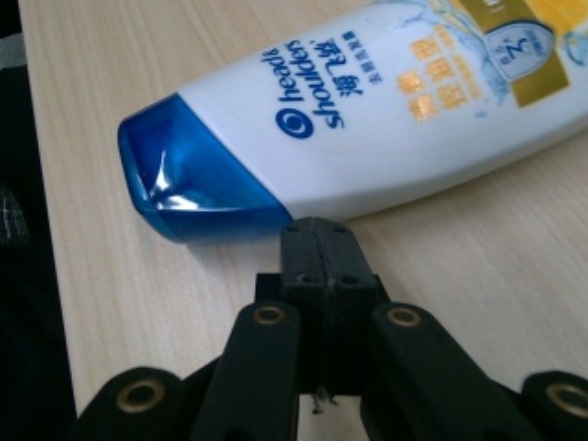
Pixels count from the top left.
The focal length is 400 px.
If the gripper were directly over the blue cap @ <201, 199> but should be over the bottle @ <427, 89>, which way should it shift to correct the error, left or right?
Right
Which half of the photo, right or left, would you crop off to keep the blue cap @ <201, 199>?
Right
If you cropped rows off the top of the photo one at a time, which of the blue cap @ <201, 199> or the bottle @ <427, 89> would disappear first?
The bottle
